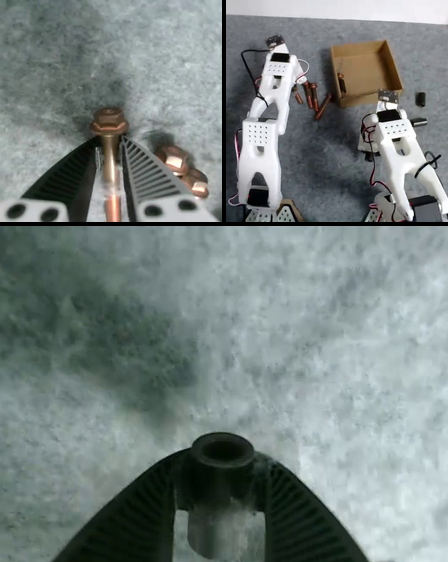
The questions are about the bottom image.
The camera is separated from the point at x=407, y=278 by 12.6 cm.
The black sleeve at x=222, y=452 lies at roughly 11.6 cm from the camera.
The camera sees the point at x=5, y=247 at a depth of 12.7 cm.
